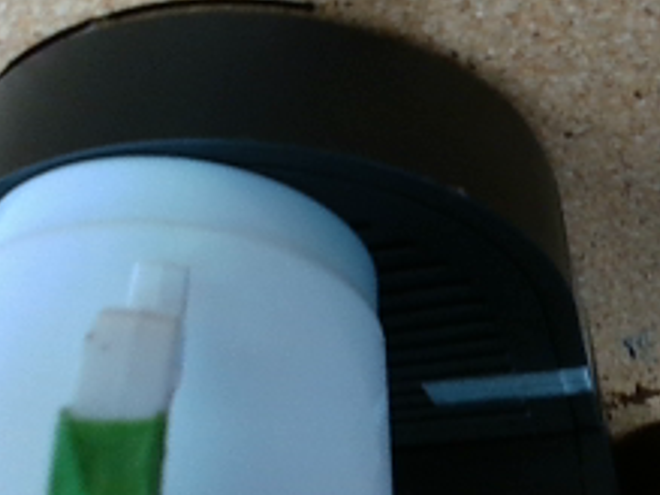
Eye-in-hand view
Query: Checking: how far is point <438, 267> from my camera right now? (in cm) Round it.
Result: 15 cm
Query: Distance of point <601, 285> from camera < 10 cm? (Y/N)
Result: N
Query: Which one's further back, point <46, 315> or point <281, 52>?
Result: point <281, 52>
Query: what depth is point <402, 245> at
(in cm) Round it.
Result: 15 cm
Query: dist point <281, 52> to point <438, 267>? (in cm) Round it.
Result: 4 cm
